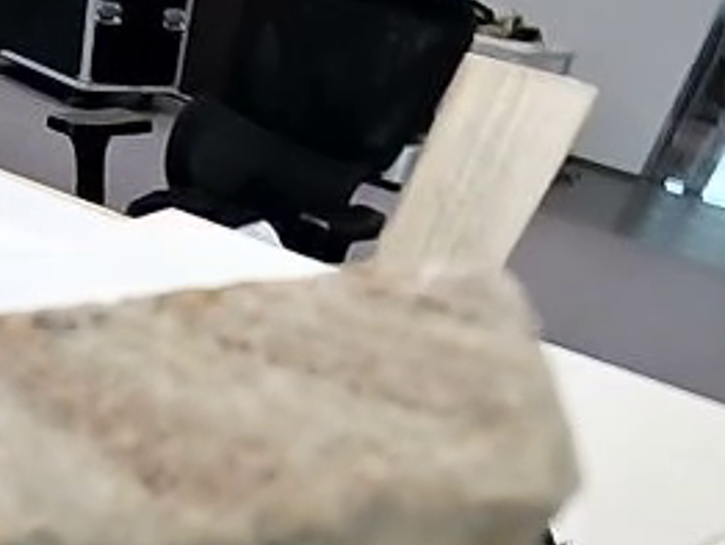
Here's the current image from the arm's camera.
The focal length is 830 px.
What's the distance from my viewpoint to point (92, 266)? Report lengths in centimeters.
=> About 66.2 centimeters.
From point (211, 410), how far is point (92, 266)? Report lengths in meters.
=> About 0.637 meters.
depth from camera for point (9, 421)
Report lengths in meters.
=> About 0.057 meters.
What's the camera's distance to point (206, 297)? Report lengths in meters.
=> About 0.066 meters.
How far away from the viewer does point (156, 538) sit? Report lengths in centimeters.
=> About 5.2 centimeters.
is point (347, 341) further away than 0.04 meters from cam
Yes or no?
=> Yes.
